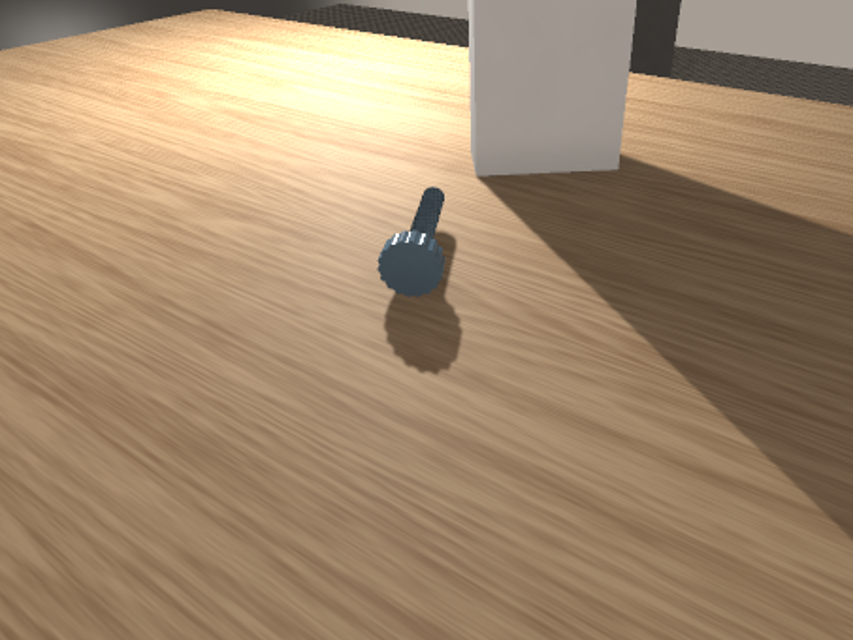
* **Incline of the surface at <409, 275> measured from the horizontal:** 90°
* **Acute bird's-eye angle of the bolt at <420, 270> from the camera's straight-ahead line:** 11°
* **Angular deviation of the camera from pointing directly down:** 54°
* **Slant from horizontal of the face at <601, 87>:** 90°
